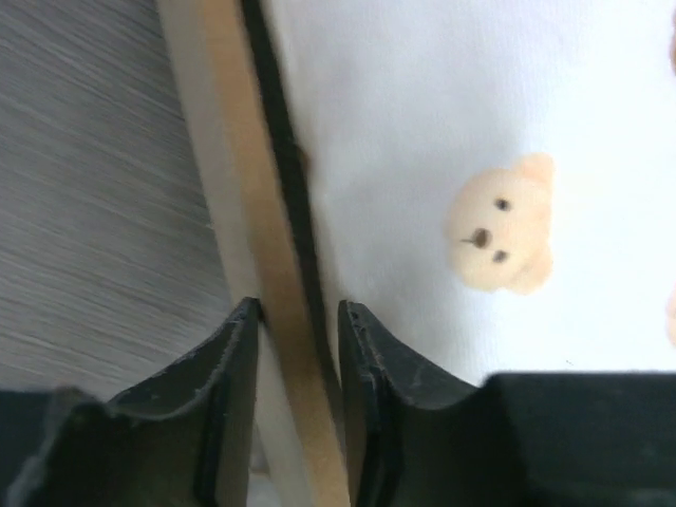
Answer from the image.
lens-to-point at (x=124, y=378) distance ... 25.8 cm.
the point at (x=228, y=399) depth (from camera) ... 7.3 cm.
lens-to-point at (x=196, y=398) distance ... 7.0 cm.
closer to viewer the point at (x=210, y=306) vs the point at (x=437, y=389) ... The point at (x=437, y=389).
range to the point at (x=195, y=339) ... 27.1 cm.
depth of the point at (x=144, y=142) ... 25.3 cm.
